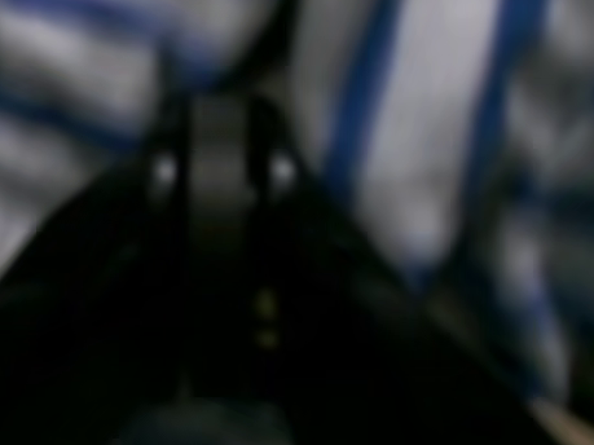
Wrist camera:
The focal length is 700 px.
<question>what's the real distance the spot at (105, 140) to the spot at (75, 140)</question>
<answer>0.2 inches.</answer>
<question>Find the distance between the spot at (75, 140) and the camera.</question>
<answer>5.3 inches.</answer>
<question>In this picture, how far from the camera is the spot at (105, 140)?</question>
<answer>5.3 inches.</answer>
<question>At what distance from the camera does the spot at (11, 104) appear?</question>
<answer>5.2 inches.</answer>
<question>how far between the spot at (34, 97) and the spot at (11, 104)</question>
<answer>0.2 inches.</answer>
